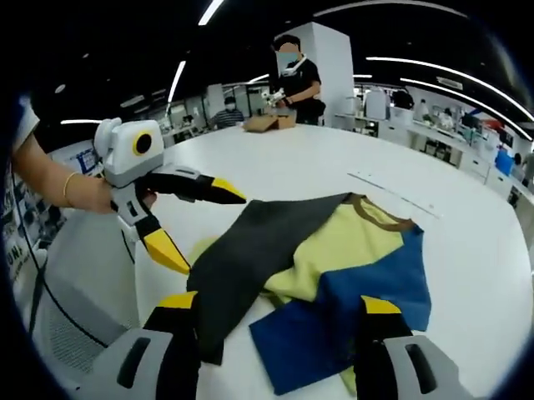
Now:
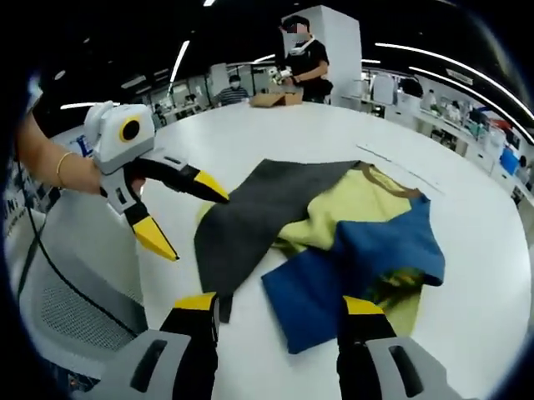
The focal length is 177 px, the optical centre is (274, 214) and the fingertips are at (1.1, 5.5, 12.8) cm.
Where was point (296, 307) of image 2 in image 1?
[282, 355]
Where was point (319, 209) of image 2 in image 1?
[304, 258]
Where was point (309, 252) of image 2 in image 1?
[294, 303]
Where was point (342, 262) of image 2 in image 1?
[325, 313]
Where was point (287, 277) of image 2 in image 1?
[274, 326]
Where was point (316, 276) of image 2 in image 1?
[301, 326]
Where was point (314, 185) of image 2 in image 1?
[302, 227]
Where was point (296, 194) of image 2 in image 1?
[284, 239]
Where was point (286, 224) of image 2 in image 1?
[272, 274]
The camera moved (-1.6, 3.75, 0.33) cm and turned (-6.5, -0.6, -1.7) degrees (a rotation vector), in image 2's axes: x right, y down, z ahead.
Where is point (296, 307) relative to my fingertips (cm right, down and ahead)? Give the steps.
Match in image 1: (282, 355)
Lens distortion: too large to triangulate
Depth ≈ 14.4 cm
Right of the camera ≈ 1.9 cm
Down from the camera ≈ 8.4 cm
Offset = (right, down, depth) - fingertips = (1.9, 8.4, 14.4) - (1.1, 5.5, 12.8) = (0.8, 2.9, 1.6) cm
Between the fingers? no
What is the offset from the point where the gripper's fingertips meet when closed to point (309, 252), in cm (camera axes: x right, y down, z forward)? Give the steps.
Match in image 1: (294, 303)
Lens distortion: too large to triangulate
Depth ≈ 17.8 cm
Right of the camera ≈ 3.7 cm
Down from the camera ≈ 4.0 cm
Offset = (right, down, depth) - fingertips = (3.7, 4.0, 17.8) - (1.1, 5.5, 12.8) = (2.6, -1.5, 5.0) cm
Between the fingers? no
